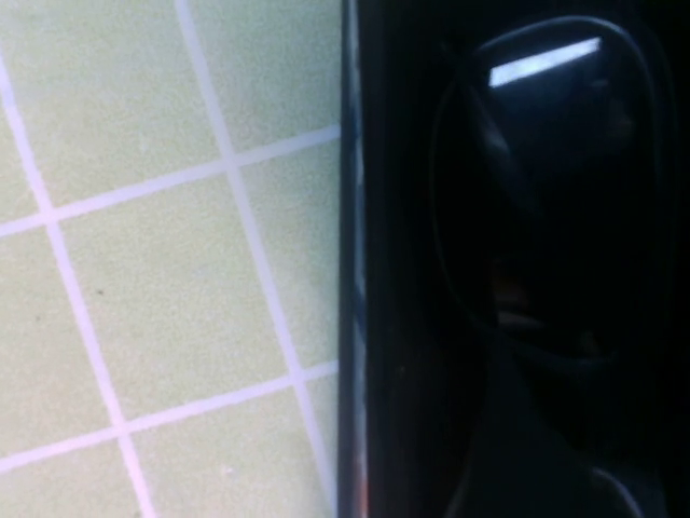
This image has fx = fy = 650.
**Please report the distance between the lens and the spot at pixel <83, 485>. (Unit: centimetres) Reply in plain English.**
Close to 14 cm.

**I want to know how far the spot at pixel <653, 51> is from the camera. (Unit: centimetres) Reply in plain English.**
Roughly 12 cm.

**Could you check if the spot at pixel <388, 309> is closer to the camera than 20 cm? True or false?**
True.

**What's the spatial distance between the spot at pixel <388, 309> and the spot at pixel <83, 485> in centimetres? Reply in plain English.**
It comes to 8 cm.

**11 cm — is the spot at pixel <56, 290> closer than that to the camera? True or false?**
False.

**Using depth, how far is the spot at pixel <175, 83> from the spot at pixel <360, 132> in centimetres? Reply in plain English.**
Around 4 cm, point to point.

